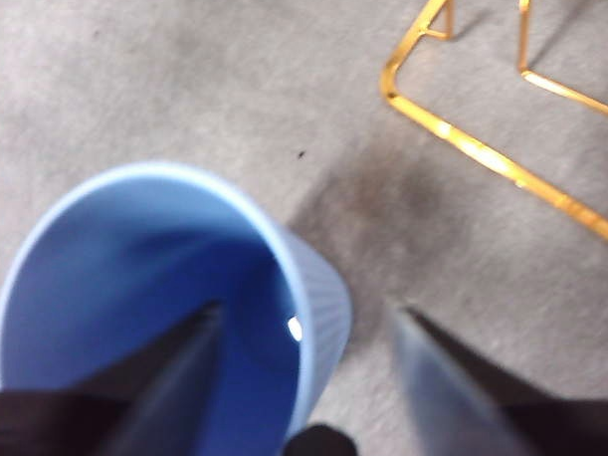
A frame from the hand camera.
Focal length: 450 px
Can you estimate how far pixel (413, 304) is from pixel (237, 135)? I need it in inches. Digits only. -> 4.6
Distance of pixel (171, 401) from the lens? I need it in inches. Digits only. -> 3.6
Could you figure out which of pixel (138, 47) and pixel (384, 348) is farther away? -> pixel (138, 47)
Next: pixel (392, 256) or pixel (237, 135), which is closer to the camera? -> pixel (392, 256)
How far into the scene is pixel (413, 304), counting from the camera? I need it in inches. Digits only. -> 7.3
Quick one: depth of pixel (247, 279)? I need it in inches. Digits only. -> 8.1
